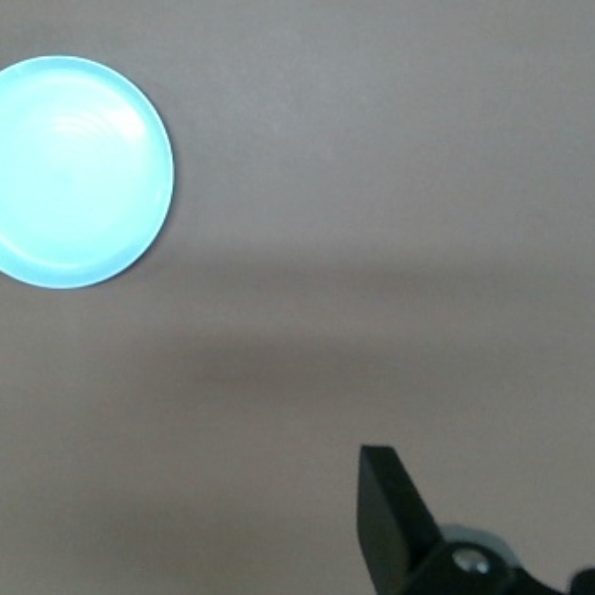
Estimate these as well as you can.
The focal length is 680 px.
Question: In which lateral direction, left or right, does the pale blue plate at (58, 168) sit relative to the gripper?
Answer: left

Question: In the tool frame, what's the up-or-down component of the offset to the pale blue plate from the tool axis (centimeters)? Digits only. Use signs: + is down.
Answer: -5.1

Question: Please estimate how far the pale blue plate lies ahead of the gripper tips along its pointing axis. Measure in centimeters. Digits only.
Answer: 40.3

